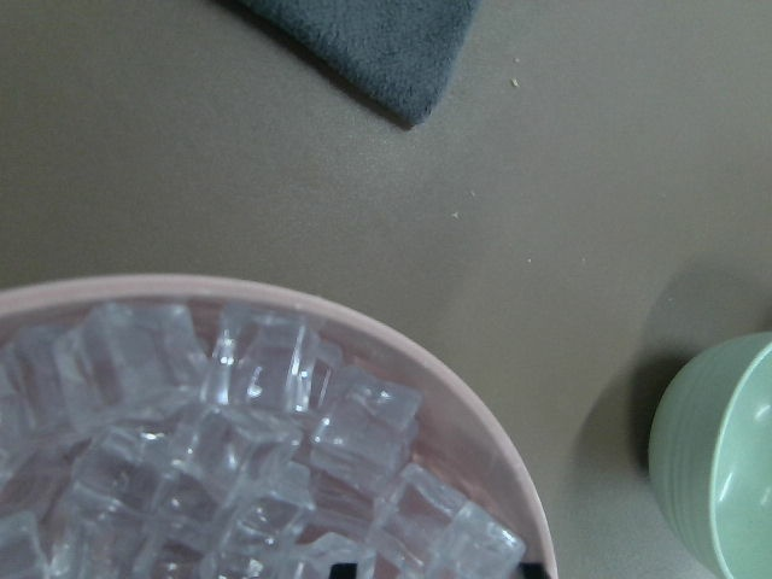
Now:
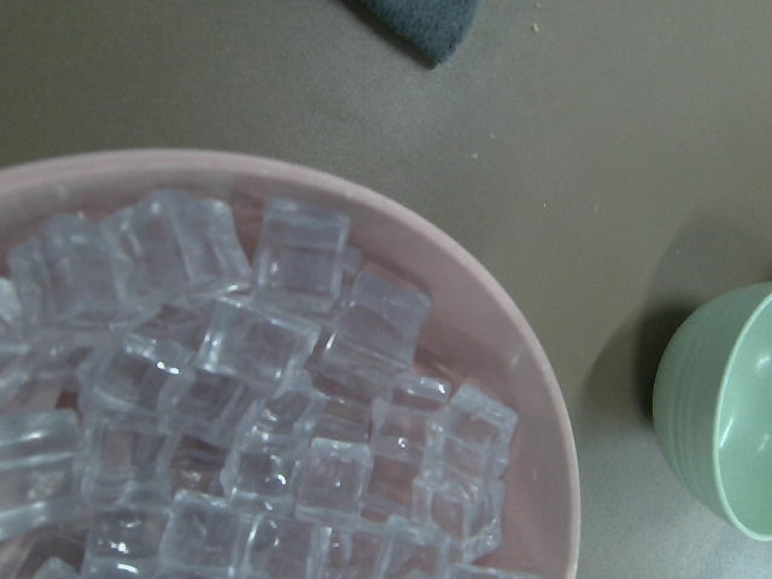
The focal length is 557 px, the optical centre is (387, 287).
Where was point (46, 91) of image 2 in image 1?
[8, 174]
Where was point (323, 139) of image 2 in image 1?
[297, 206]
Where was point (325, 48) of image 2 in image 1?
[297, 116]
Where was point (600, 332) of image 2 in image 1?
[591, 385]
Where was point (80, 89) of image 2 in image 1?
[43, 171]
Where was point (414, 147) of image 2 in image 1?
[392, 210]
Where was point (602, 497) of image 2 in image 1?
[599, 556]
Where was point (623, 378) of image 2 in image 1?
[617, 431]
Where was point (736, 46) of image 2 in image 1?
[723, 89]
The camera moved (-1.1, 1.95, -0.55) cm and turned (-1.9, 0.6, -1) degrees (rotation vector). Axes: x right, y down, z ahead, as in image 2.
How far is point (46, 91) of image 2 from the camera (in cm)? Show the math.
In image 1: (8, 174)
Lens distortion: small
With the camera's turn undone = (8, 174) rotated by (1.9, -0.6, 1) degrees = (-1, 147)
Disparity in y = 147 − 91 = 56 px
Pixels from centre = 147 − 287 = -140 px
Depth = (focal length × move down − pixels from centre × move ahead) ÷ disparity = (557 × 1.95 − (-140) × (-0.55)) ÷ 56 = (1086.15 − 77) ÷ 56 = 1009.15 ÷ 56 = 18.0 cm
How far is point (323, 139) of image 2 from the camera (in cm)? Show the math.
In image 1: (297, 206)
Lens distortion: small
With the camera's turn undone = (297, 206) rotated by (1.9, -0.6, 1) degrees = (292, 185)
Disparity in y = 185 − 139 = 46 px
Pixels from centre = 185 − 287 = -102 px
Depth = (focal length × move down − pixels from centre × move ahead) ÷ disparity = (557 × 1.95 − (-102) × (-0.55)) ÷ 46 = (1086.15 − 56.1) ÷ 46 = 1030.05 ÷ 46 = 22.4 cm
